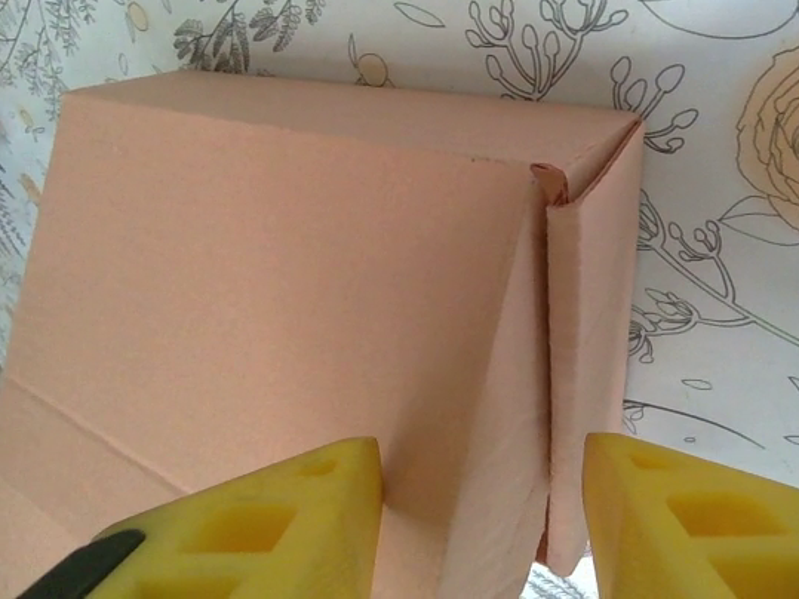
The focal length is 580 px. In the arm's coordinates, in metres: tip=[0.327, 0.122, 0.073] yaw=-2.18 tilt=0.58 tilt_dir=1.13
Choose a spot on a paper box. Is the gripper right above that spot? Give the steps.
Paper box: at (279, 269)
Where the gripper would land: (483, 463)
Offset right in the image ≈ -0.047 m
Offset up in the image ≈ 0.020 m
Image right, in the arm's axes = (cos(yaw), sin(yaw)) = (cos(-2.18), sin(-2.18)) = (-0.572, -0.820)
Image up, in the arm's axes = (-sin(yaw), cos(yaw)) = (0.820, -0.572)
Move = offset right * image right + offset up * image up = -0.047 * (-0.572, -0.820) + 0.020 * (0.820, -0.572) = (0.043, 0.027) m
Target = tip + move = (0.327, 0.122) + (0.043, 0.027) = (0.370, 0.149) m
Length of the move = sqrt(0.043^2 + 0.027^2) = 0.051 m
Lined up (within 0.02 m)? 0.051 >= 0.02, so no
